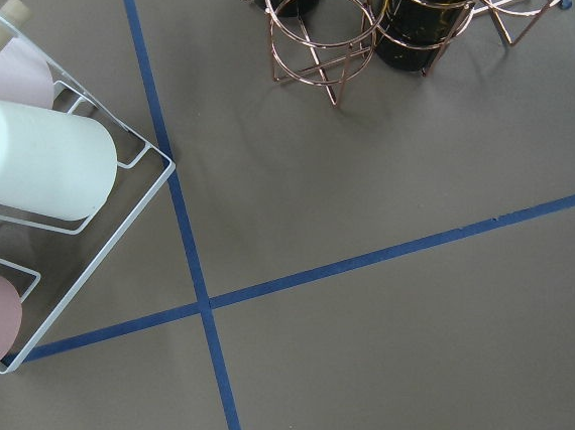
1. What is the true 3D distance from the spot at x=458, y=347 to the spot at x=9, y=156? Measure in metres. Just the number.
0.36
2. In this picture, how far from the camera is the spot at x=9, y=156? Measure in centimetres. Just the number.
27
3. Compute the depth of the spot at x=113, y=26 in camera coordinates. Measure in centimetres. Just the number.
45
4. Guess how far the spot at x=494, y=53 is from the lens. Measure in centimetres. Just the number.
44
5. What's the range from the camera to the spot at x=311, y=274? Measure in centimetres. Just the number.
41
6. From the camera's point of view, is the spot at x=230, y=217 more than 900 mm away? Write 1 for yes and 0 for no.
0
